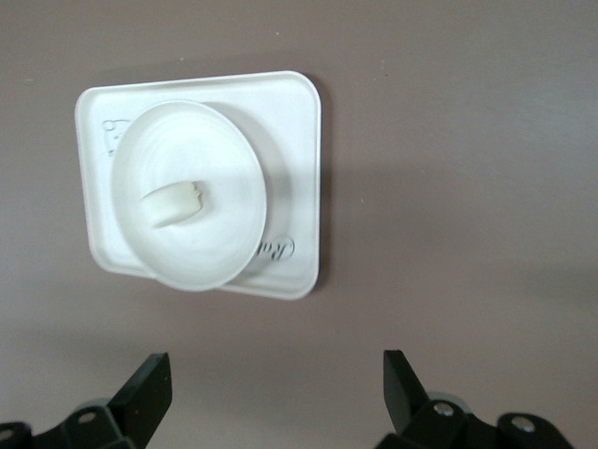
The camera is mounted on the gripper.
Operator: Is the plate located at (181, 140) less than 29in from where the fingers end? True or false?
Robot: true
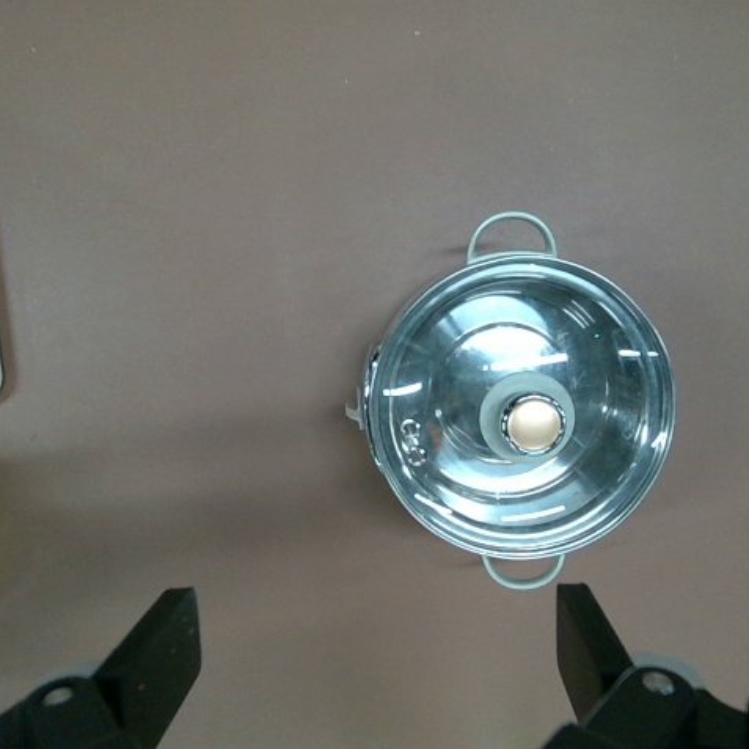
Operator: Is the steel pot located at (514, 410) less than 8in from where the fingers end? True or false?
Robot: false
